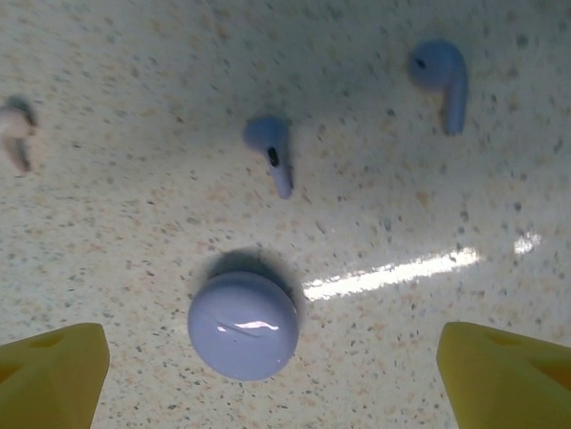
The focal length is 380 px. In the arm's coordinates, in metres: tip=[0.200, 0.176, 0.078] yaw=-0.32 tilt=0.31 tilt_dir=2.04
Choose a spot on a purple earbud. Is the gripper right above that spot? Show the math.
Purple earbud: at (438, 67)
Going straight down, the gripper lands at: (307, 246)
Offset right in the image: about 0.043 m
Offset up in the image: about 0.069 m
Image right, in the arm's axes = (cos(yaw), sin(yaw)) = (cos(-0.32), sin(-0.32)) = (0.949, -0.315)
Image up, in the arm's axes = (-sin(yaw), cos(yaw)) = (0.315, 0.949)
Move = offset right * image right + offset up * image up = 0.043 * (0.949, -0.315) + 0.069 * (0.315, 0.949) = (0.063, 0.052) m
Goal = tip + move = (0.200, 0.176) + (0.063, 0.052) = (0.263, 0.228) m
Distance to move = sqrt(0.063^2 + 0.052^2) = 0.082 m
Lined up (within 0.02 m)? 0.082 >= 0.02, so no
